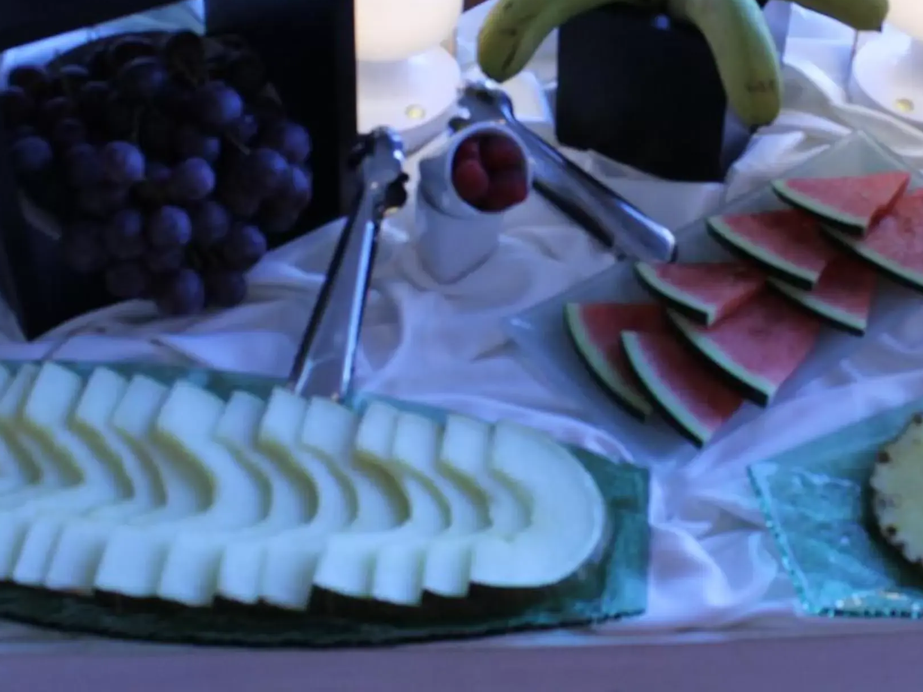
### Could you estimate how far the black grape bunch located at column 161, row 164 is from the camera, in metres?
The photo places the black grape bunch located at column 161, row 164 at a depth of 1.21 meters.

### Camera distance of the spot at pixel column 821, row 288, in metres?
Looking through the camera, the spot at pixel column 821, row 288 is about 1.29 meters away.

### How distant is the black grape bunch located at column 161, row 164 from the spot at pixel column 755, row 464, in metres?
The 3D distance between the spot at pixel column 755, row 464 and the black grape bunch located at column 161, row 164 comes to 0.40 meters.

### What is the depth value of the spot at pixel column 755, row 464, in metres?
From the lens, the spot at pixel column 755, row 464 is about 1.18 meters away.

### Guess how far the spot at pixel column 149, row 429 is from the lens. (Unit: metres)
In camera coordinates, the spot at pixel column 149, row 429 has a depth of 1.15 meters.

